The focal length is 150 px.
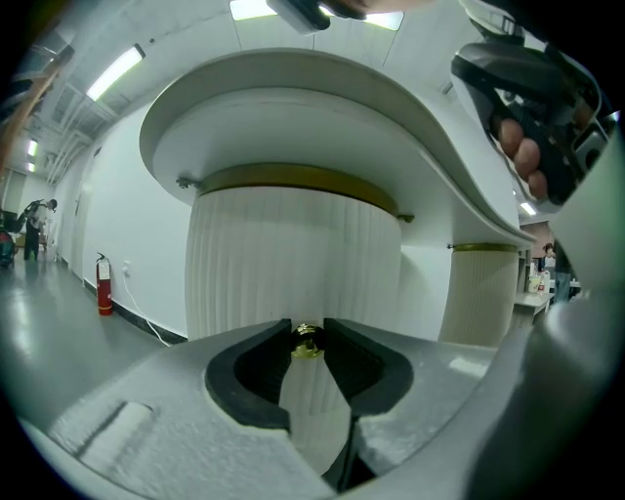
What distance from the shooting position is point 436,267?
0.67 metres

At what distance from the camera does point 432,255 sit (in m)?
0.67

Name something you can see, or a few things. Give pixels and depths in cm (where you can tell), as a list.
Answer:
- brass band [292,180]
- brass knob [307,340]: 10.4 cm

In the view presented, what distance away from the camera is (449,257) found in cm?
62.9

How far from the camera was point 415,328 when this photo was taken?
2.335 feet

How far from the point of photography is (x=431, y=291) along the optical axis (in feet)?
2.22
